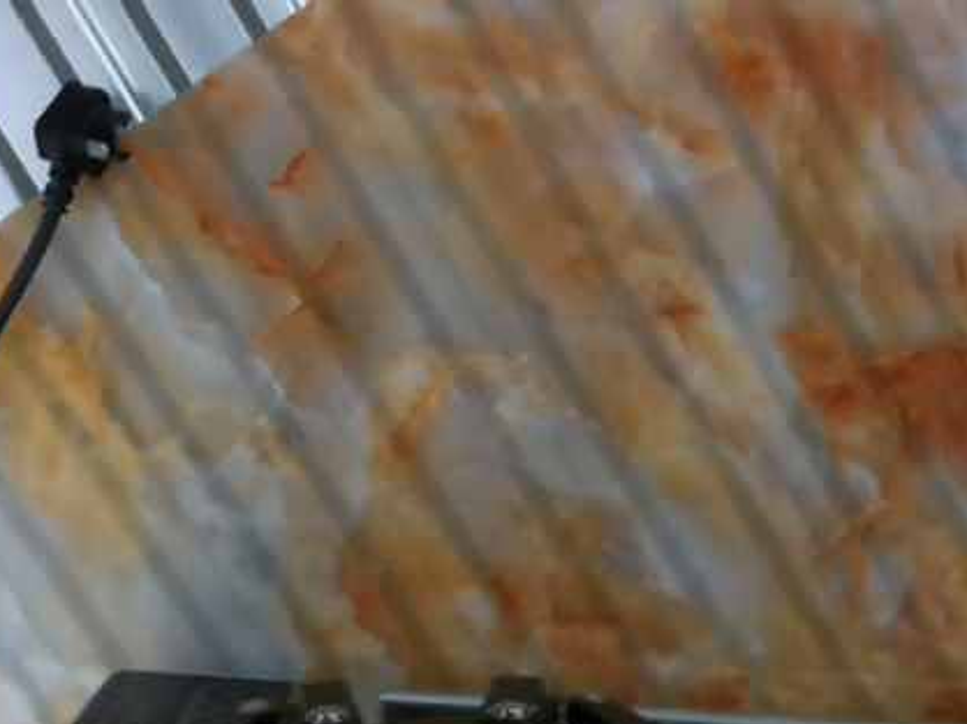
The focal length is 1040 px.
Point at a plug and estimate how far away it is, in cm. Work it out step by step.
Position in the image: (79, 126)
Opposite edges: (82, 84), (82, 174)
Apparent size = 174 - 84 = 90 px
Actual size ~ 3.6 cm
Depth = focal length * actual size / apparent size = 1040 * 3.6 / 90 = 41.6 cm
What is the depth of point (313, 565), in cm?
47.2
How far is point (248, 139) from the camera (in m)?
0.455
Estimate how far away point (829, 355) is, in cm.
47.5
